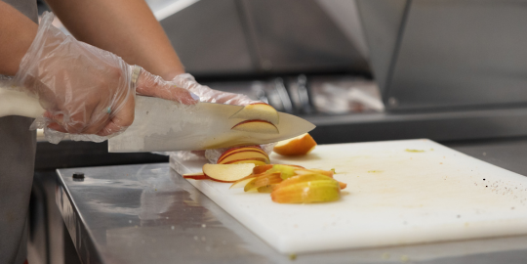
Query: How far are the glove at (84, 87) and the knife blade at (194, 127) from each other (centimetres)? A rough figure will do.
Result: 19 cm
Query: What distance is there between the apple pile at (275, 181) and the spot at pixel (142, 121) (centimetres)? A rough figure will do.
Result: 19 cm
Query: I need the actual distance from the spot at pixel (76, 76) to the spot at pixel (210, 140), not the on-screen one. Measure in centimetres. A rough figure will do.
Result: 23 cm
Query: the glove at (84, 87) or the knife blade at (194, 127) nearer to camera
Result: The glove
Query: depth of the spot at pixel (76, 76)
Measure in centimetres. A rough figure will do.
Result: 83 cm
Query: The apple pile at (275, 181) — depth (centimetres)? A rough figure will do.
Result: 88 cm
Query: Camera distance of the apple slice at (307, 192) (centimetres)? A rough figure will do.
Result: 82 cm
